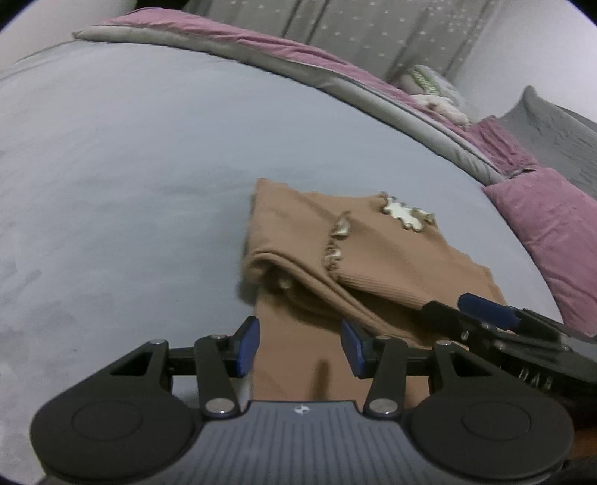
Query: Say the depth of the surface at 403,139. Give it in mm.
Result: 761 mm.
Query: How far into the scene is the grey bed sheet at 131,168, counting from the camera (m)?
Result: 0.248 m.
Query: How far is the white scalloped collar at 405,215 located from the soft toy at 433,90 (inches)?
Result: 67.2 in.
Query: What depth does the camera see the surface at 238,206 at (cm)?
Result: 27.5 cm.
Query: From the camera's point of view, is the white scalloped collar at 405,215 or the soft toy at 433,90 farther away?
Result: The soft toy.
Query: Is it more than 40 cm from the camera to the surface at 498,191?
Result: Yes.
